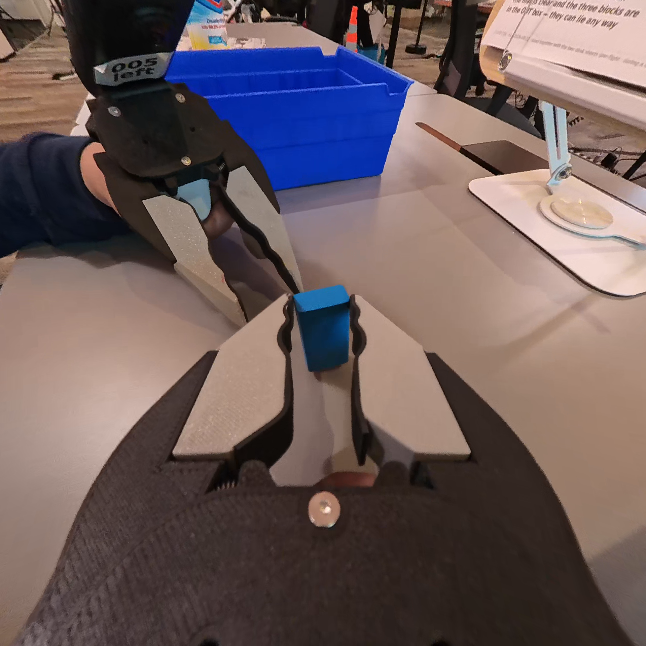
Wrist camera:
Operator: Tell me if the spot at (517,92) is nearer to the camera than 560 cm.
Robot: yes
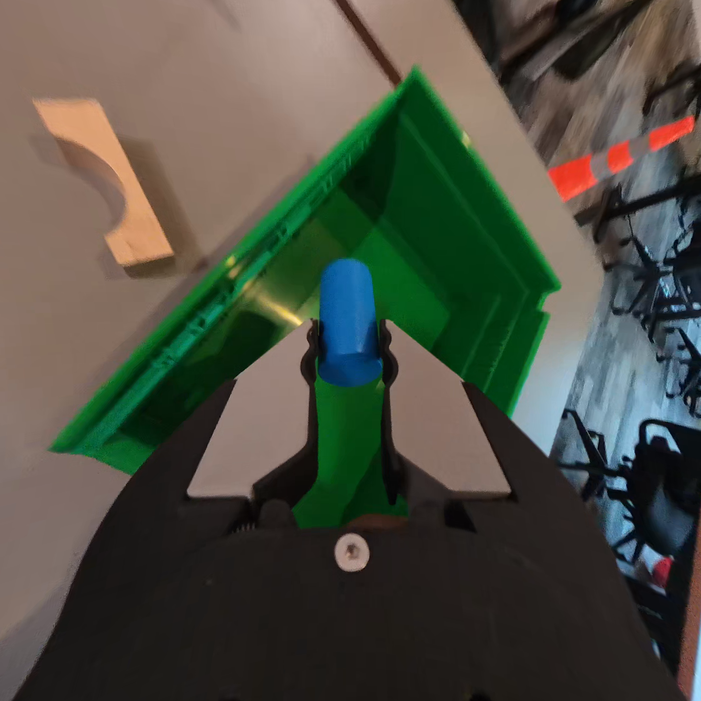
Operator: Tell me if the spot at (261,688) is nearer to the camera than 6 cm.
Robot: yes
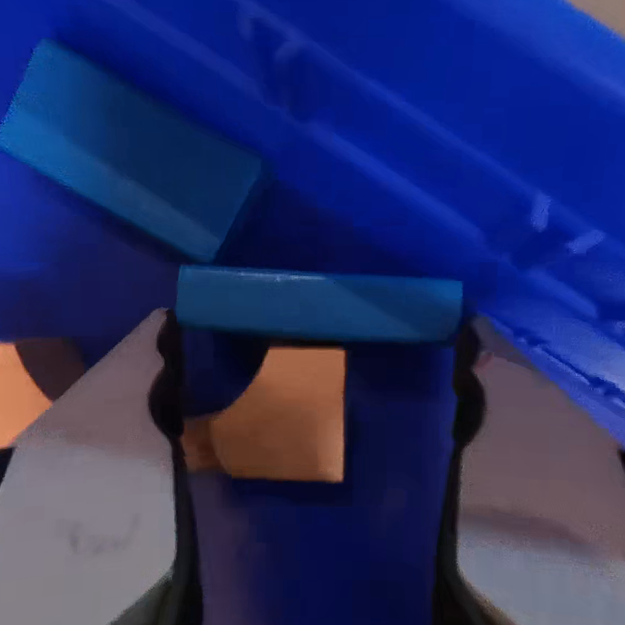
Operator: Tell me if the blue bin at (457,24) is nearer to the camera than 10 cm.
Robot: yes
